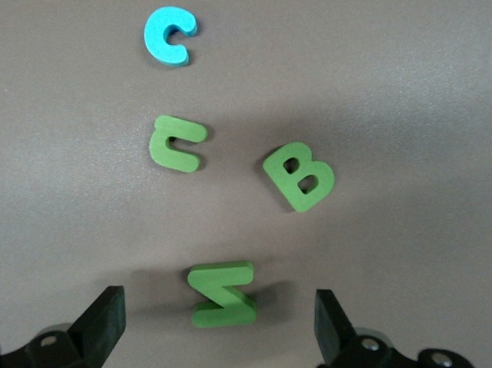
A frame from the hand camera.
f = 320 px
1. Starting above the small bright green foam letter seen at (296, 153), does the gripper need to move right in the image to reach the small turquoise C-shaped letter seen at (168, 19)?
no
2. If the small bright green foam letter seen at (296, 153) were exchanged with the small turquoise C-shaped letter seen at (168, 19), would the small bright green foam letter seen at (296, 153) have to travel rightward in the camera's view?
no
